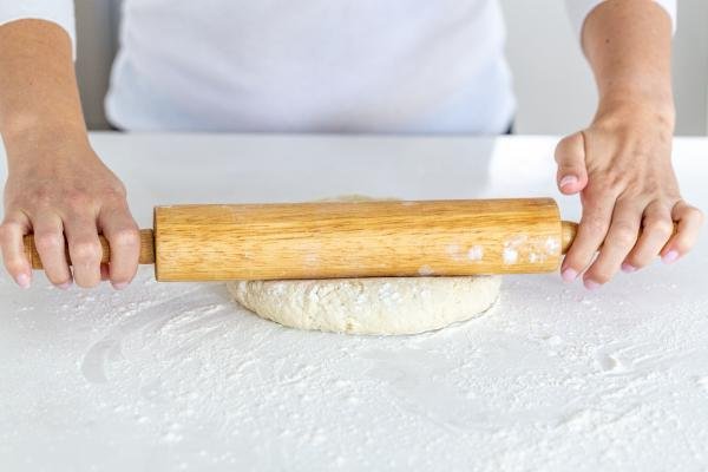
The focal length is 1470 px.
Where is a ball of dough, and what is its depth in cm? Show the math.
Location: (369, 302)
Endpoints: (240, 302), (495, 300)
Size in the image = √((495 - 240)² + (302 - 300)²) = 255 px
Actual size ≈ 16.3 cm
Distance = focal length × actual size / size in the image = 1470 × 16.3 / 255 = 94.0 cm
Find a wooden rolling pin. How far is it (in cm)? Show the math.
Location: (351, 241)
Endpoints: (25, 246), (572, 236)
Size in the image = √((572 - 25)² + (246 - 236)²) = 547 px
Actual size ≈ 34.7 cm
Distance = focal length × actual size / size in the image = 1470 × 34.7 / 547 = 93.3 cm
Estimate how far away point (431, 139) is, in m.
1.280
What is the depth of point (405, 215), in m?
0.937
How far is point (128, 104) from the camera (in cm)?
129.8
